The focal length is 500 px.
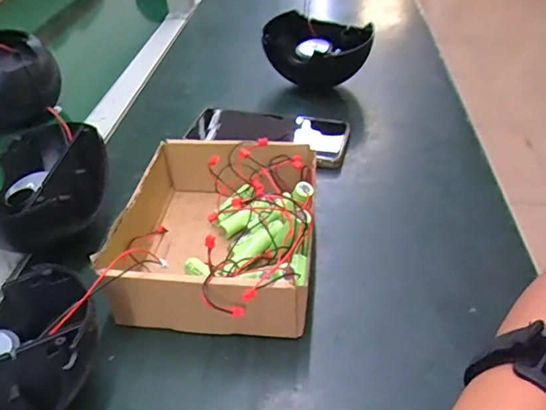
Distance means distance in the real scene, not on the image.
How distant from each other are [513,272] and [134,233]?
0.285 m

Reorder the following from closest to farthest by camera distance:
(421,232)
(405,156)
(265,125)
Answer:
(421,232) → (405,156) → (265,125)

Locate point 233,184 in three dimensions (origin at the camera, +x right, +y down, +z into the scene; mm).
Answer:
(-33, -17, 417)

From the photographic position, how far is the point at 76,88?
113.5cm

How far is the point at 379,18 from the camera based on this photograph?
0.952 m

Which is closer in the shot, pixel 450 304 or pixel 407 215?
pixel 450 304

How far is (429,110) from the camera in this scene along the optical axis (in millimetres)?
581

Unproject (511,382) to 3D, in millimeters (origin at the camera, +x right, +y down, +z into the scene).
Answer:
(113, 84, 243)

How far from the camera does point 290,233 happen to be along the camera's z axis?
0.332 m

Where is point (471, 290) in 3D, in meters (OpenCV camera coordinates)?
(0.143, 0.062, 0.366)

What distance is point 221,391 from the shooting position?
1.007 ft

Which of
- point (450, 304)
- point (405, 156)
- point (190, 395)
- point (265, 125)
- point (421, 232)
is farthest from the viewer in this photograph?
point (265, 125)

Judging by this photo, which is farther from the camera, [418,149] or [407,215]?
[418,149]

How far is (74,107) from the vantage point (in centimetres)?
105.4

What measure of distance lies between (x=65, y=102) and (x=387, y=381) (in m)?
0.991

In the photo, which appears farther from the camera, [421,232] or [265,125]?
[265,125]

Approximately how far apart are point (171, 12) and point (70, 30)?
2.721 feet

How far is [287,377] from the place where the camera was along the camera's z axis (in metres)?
0.315

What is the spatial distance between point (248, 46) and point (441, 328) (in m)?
0.459

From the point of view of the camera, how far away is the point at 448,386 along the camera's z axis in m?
0.306

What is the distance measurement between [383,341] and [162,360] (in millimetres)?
147

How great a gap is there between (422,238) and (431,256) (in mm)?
22

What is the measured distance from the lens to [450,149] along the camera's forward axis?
515 mm
